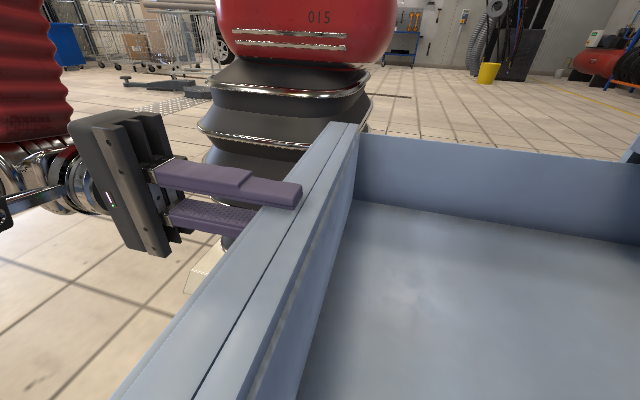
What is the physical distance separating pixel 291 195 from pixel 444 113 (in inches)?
133.03

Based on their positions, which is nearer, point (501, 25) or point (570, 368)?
point (570, 368)

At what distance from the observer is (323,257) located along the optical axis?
0.227 meters

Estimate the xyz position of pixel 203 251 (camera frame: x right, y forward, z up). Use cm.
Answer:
(-46.7, 103.8, -20.7)

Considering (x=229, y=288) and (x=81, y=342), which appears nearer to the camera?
(x=229, y=288)

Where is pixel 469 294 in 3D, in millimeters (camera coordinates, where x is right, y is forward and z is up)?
(171, 296, -108)

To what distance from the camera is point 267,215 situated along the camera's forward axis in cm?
19.2

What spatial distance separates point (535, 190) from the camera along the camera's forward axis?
37.1cm

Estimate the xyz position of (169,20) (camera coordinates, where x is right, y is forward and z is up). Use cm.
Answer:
(-211.0, 362.7, 251.6)

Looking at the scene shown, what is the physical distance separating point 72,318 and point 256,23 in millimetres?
983

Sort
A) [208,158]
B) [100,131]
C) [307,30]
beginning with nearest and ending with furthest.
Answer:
[100,131] → [307,30] → [208,158]

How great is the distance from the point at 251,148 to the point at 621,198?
0.569 metres

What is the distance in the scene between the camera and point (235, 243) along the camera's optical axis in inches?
6.52

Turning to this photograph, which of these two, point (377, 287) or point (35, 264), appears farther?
point (35, 264)

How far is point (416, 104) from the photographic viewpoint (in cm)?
339.8

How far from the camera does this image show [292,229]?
0.588 feet

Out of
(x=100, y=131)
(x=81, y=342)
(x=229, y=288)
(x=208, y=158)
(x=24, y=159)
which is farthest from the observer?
(x=81, y=342)

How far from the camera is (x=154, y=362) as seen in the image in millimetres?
106

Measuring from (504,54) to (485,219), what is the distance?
6.712 meters

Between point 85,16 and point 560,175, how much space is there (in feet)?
27.995

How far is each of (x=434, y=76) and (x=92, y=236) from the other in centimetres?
662.7

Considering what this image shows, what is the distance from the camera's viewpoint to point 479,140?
90.08 inches

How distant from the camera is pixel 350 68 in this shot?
483 millimetres
